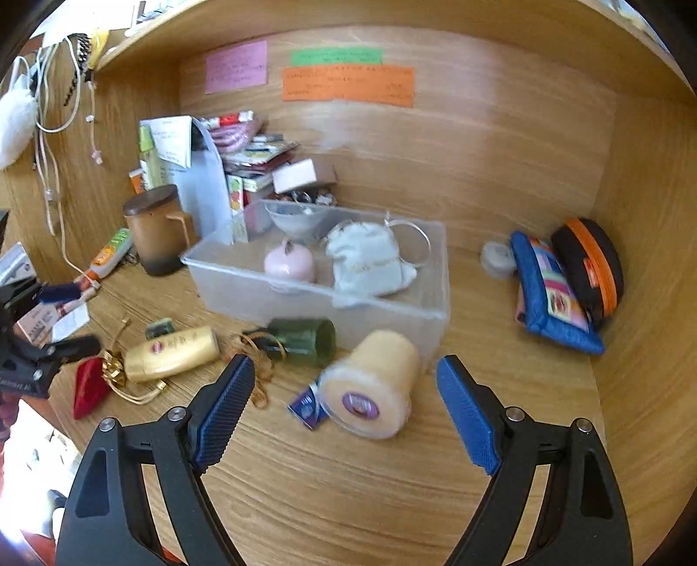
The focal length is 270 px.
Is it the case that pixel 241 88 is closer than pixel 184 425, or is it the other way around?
pixel 184 425

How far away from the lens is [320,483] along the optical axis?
0.519ft

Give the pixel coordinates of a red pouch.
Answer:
(89, 385)

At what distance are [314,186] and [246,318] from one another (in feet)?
0.744

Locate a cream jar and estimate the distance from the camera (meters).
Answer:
(370, 389), 0.161 meters

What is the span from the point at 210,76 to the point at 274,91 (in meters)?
0.156

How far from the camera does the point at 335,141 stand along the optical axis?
1.227ft

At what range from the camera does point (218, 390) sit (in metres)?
0.079

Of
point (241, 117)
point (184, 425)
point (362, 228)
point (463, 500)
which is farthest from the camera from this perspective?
point (241, 117)

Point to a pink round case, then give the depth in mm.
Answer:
(289, 263), 293 mm

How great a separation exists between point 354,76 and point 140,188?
41.7 centimetres

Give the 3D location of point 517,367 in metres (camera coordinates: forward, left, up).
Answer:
(0.237, -0.184, -0.083)

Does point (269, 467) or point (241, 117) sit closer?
point (269, 467)

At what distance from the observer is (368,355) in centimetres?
18.5

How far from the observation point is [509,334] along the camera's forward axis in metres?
0.274

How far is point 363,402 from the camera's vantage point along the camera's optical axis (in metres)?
0.170

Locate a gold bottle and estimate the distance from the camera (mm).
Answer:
[171,355], 206 mm

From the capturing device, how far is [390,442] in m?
0.185

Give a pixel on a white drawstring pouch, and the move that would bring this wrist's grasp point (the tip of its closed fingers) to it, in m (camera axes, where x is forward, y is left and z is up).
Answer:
[368,257], offset (0.154, -0.024, 0.071)

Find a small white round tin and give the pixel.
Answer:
[497,257]

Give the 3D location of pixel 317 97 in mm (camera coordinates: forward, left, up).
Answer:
(335, 42, 295)

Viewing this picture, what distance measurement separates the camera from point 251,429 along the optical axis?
188mm

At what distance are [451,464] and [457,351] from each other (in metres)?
0.120
